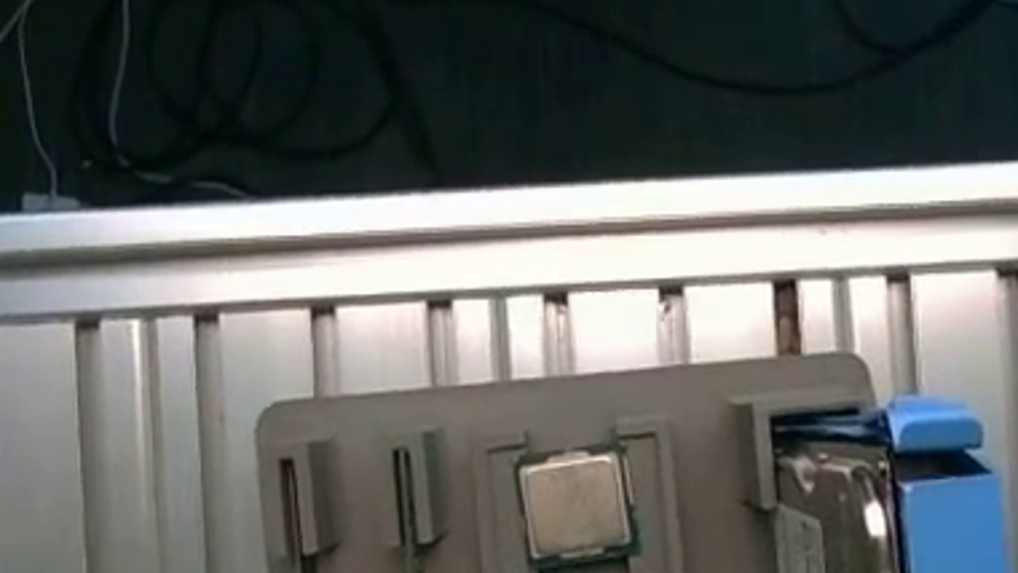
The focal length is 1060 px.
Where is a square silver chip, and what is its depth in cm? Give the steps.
Location: (577, 504)
Endpoints: (522, 513), (629, 500)
Apparent size = √((629 − 522)² + (513 − 500)²) = 108 px
True size ≈ 3.5 cm
Distance from the camera = focal length × true size ÷ apparent size = 1060 × 3.5 ÷ 108 = 34.4 cm
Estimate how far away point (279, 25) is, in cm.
119.2
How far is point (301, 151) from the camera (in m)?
1.187
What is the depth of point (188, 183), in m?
1.184
